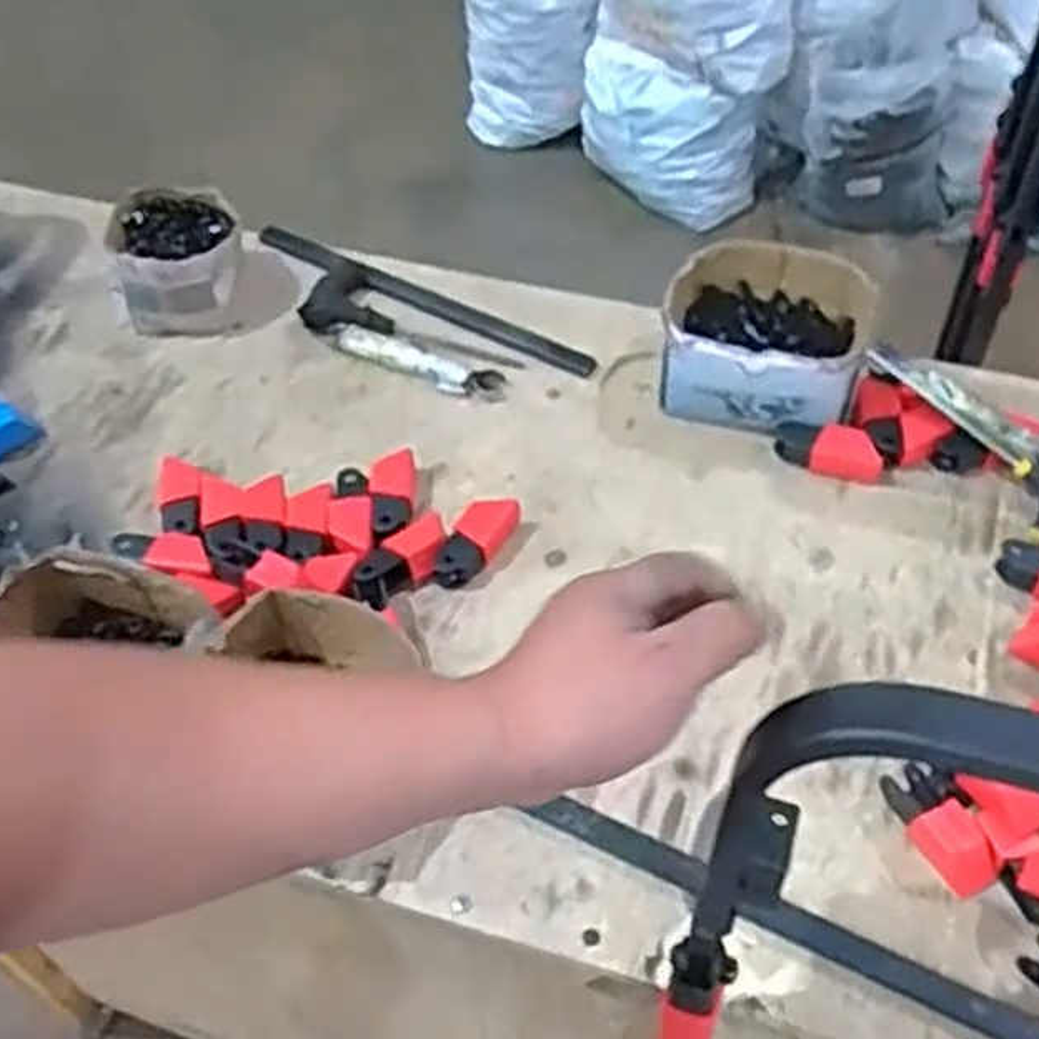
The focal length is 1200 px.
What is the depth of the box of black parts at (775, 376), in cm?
99.6
